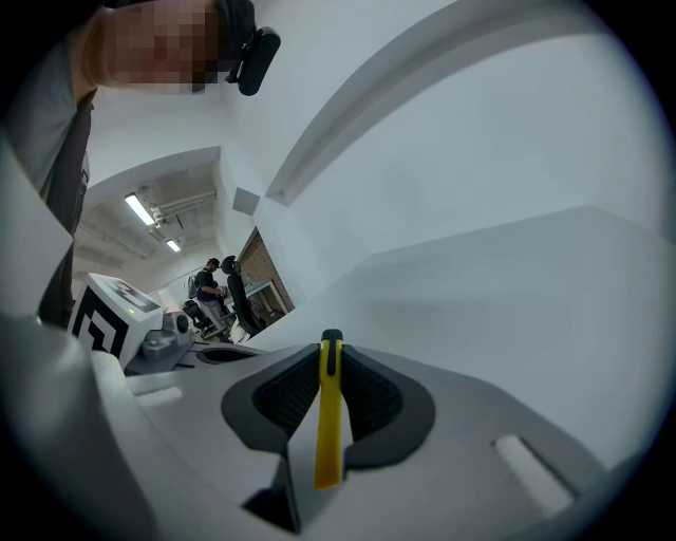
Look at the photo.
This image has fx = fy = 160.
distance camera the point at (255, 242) Around 225.0 centimetres
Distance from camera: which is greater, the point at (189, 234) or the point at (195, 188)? The point at (189, 234)
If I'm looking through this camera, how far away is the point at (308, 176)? Around 94.3 centimetres
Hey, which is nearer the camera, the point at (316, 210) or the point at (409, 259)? The point at (409, 259)
